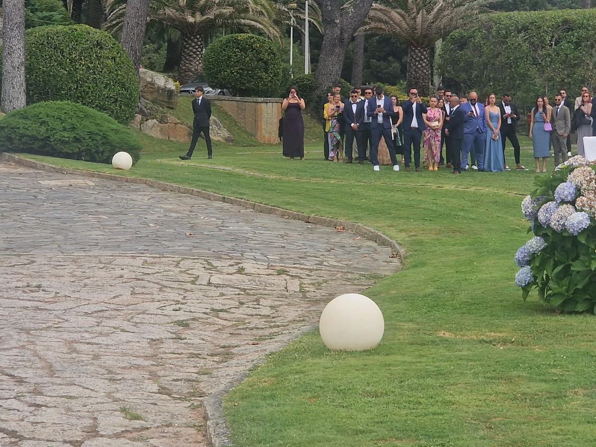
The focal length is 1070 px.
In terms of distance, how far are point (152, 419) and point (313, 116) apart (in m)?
33.6

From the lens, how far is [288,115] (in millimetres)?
28312

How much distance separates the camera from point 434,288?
1122 centimetres

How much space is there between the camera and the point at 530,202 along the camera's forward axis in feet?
30.1

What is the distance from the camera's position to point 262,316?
1018 cm

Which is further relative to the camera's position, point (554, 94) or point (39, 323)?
point (554, 94)

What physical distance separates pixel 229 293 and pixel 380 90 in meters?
15.2

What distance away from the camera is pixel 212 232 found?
15495mm

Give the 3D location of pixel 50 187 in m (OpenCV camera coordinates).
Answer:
(-4.58, -0.66, 19.67)

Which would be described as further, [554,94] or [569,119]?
[554,94]

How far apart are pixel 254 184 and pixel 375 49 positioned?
36.9 metres

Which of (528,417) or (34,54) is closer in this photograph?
(528,417)

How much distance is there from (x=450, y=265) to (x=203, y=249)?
10.6 feet

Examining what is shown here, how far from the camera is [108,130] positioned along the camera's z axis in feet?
79.3

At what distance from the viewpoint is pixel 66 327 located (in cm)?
921

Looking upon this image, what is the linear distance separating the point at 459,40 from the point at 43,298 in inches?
1207

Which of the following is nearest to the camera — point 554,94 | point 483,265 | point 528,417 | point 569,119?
point 528,417

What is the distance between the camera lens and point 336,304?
8060mm

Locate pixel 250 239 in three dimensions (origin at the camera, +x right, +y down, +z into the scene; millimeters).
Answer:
(-663, 222, 15010)

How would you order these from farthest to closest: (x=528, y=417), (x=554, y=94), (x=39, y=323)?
(x=554, y=94), (x=39, y=323), (x=528, y=417)

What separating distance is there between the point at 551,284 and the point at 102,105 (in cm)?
2045

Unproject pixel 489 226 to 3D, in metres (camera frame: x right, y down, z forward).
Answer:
(2.91, 0.05, 16.44)

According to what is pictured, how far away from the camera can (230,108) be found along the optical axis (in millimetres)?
36419
